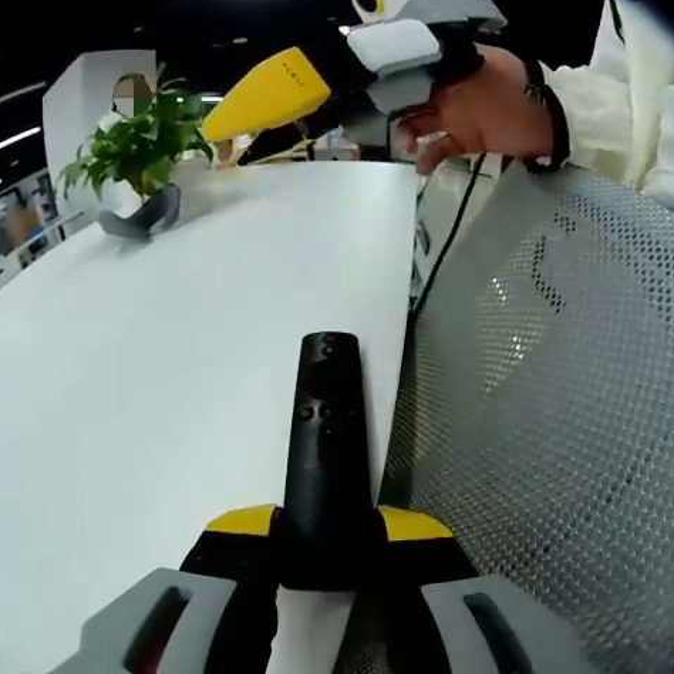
If you ran a tape measure from the lens to each object, which of the black remote control or the plant would give the larger reading? Answer: the plant
Which side should I shove the plant from, right or left, so it slides out of the frame across the closer side edge? Answer: right
A box must be placed so both the black remote control and the plant are to its left in the image. Which one should it sit just beside, the plant or the black remote control? Answer: the black remote control
